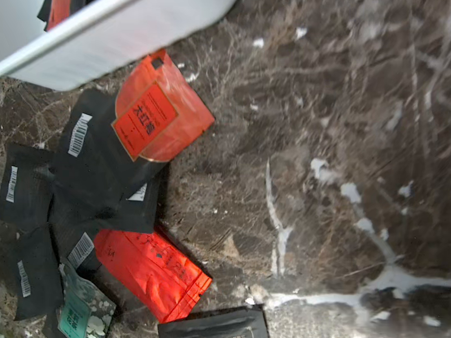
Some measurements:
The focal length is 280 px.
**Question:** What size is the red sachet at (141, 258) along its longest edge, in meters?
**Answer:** 0.095 metres.

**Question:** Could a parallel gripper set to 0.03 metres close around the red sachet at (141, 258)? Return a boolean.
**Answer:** False

